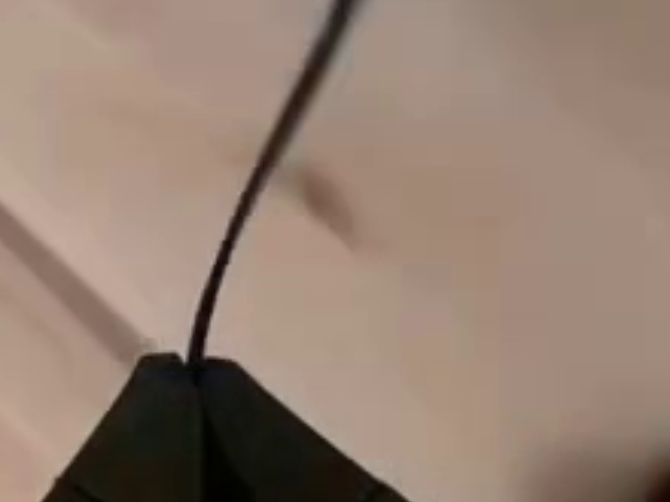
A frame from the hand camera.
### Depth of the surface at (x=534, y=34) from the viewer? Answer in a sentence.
I'd say 189mm.

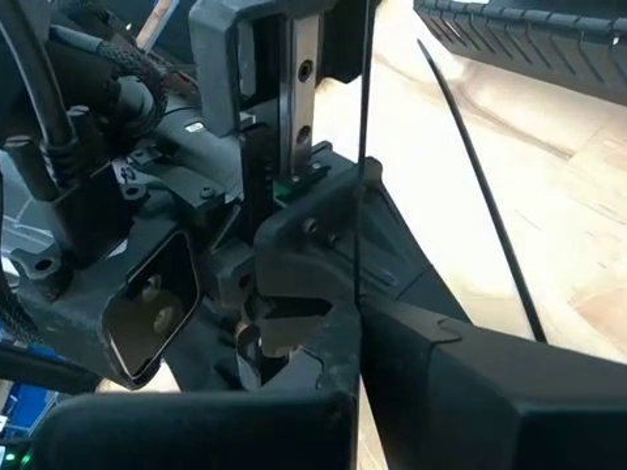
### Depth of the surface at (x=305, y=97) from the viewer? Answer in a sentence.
I'd say 128mm.

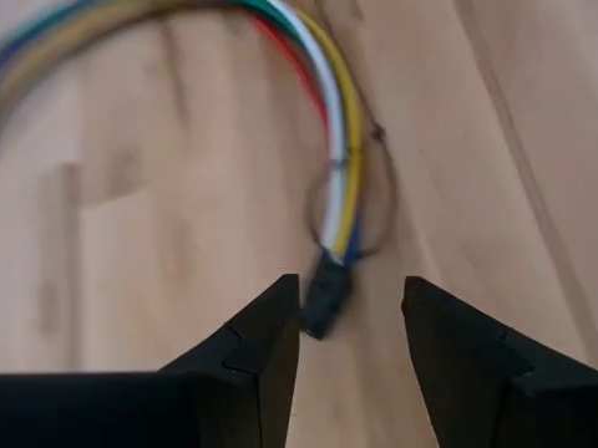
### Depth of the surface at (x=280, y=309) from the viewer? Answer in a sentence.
I'd say 83mm.

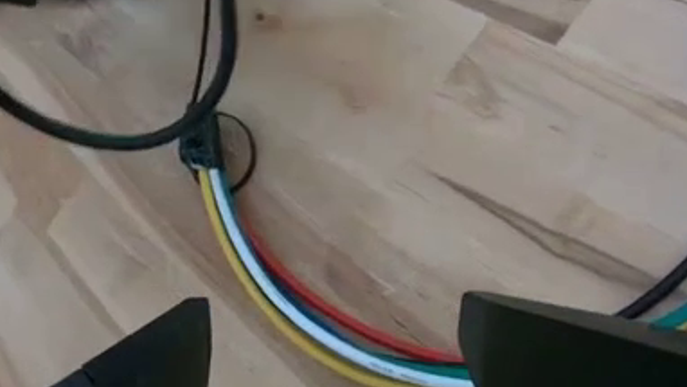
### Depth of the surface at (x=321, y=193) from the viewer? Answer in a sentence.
I'd say 265mm.

